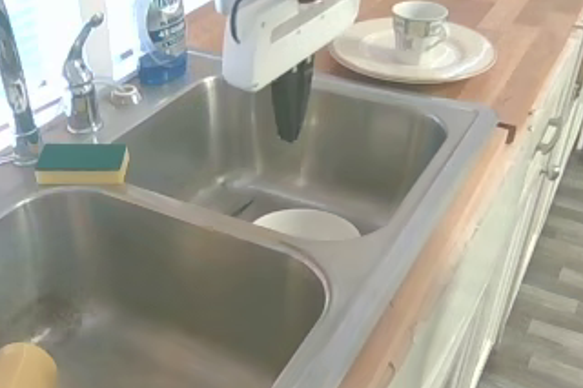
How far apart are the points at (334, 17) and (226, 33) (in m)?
0.14
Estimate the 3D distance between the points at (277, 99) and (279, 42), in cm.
9.5
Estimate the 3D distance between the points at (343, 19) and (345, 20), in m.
0.005
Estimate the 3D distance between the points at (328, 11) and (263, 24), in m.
0.12
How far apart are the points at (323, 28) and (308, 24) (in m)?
0.03
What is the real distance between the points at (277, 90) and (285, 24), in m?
0.09
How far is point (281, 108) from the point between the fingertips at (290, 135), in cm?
4.1
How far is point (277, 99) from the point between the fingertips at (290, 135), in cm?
5.2
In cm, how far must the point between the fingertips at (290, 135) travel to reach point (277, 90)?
6.4
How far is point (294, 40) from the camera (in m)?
0.68
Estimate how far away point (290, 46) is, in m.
0.68
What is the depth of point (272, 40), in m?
0.65
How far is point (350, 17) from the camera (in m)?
0.76
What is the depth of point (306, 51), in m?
0.71
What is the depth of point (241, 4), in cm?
61.9
